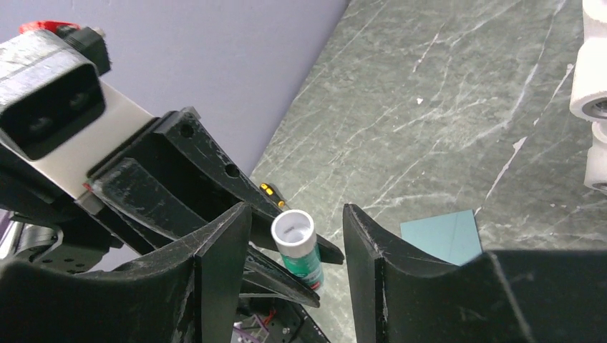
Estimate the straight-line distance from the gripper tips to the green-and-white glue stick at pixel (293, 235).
About 0.5 inches straight-line.
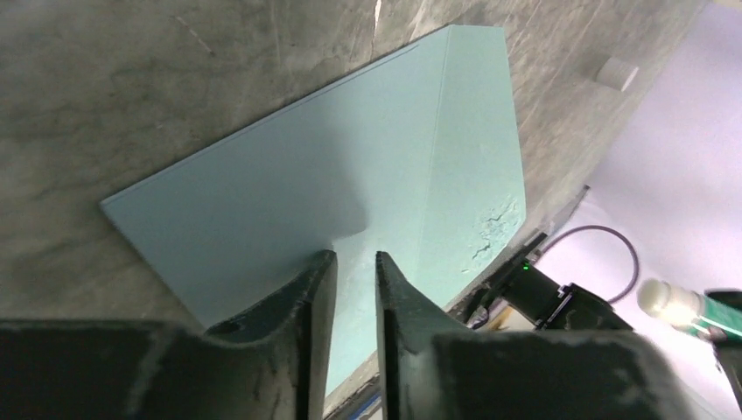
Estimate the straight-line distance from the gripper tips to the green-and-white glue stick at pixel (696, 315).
About 6.2 inches straight-line.
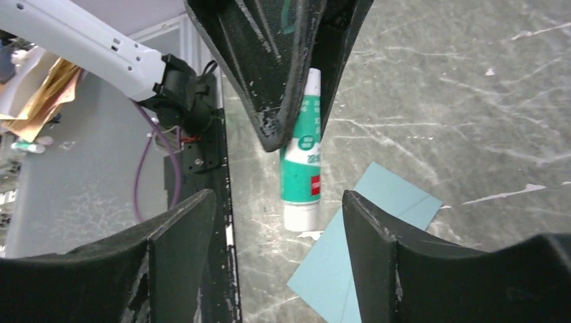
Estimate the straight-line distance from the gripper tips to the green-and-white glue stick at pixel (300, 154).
About 1.2 inches straight-line.
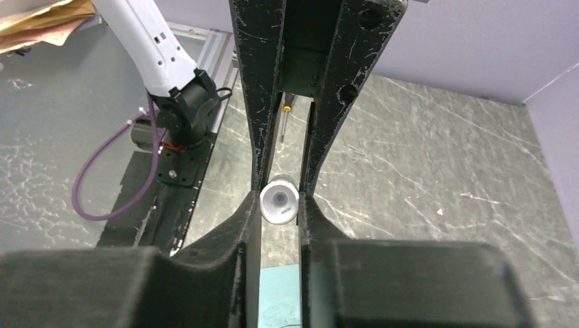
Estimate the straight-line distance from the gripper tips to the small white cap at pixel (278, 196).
About 0.4 inches straight-line.
